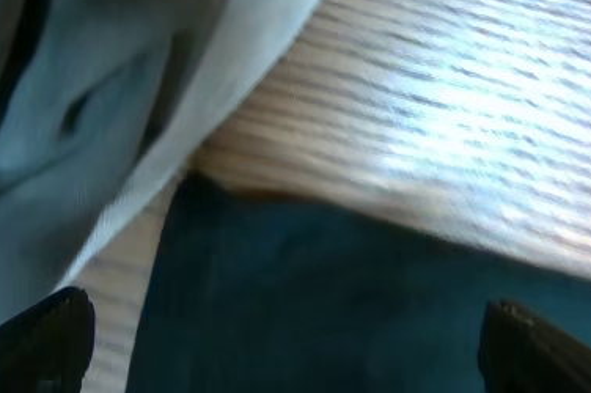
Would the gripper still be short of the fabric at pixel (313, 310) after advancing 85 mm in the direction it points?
no
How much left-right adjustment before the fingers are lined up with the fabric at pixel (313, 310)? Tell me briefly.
I'd say 8 mm to the right.
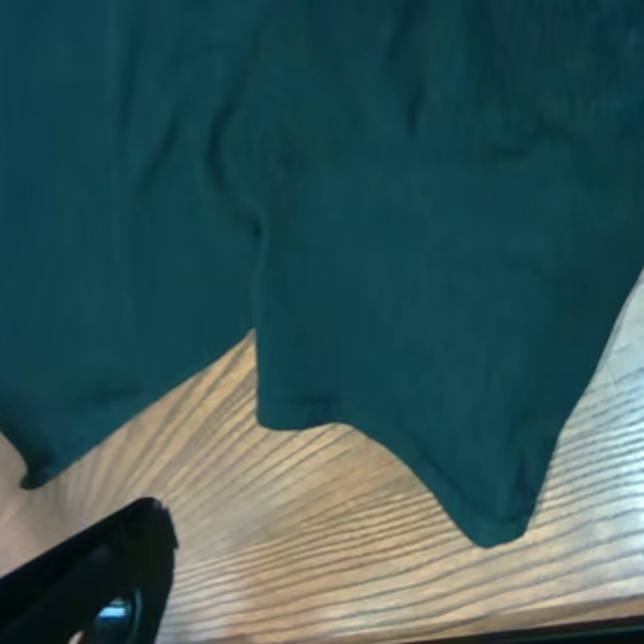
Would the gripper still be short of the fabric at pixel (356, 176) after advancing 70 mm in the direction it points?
yes
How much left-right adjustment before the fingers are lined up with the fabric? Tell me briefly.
I'd say 22 mm to the left.
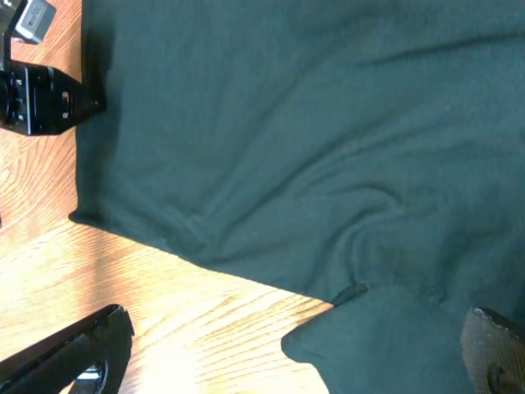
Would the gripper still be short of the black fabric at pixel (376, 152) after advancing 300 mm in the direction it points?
no
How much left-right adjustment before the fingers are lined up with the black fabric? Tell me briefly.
I'd say 62 mm to the right.
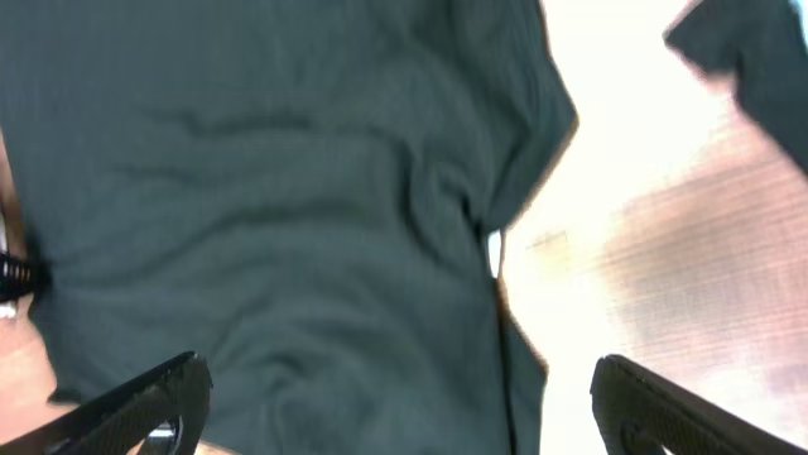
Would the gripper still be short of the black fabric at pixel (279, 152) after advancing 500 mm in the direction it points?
no
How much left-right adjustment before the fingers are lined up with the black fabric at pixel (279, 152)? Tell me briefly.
I'd say 87 mm to the left.
